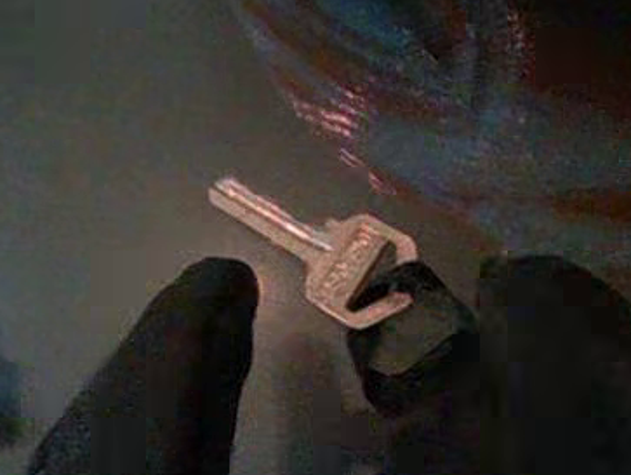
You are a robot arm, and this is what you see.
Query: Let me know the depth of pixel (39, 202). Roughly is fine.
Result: 16 cm
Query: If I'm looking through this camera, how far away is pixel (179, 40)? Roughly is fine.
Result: 17 cm
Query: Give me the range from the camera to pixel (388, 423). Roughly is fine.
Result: 13 cm
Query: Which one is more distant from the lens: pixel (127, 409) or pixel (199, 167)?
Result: Pixel (199, 167)
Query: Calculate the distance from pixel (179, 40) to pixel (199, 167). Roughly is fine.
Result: 4 cm
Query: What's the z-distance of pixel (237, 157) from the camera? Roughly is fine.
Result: 16 cm
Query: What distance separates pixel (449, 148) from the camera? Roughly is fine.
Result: 15 cm
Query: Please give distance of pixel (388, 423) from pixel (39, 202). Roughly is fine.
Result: 10 cm
